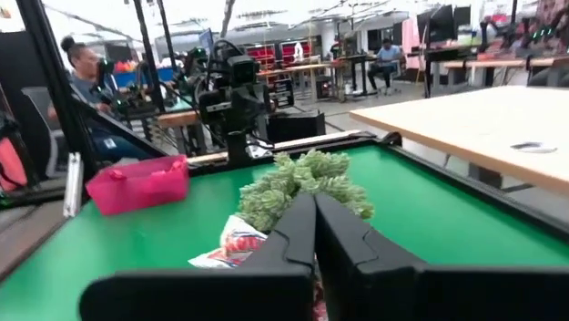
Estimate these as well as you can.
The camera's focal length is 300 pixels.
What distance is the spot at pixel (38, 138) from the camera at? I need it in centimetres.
275.7 centimetres
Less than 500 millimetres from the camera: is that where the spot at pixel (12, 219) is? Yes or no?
no
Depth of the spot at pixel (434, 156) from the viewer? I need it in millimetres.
733 millimetres
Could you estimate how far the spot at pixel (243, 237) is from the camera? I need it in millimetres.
271 millimetres
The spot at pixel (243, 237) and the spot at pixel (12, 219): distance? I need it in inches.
26.9 inches
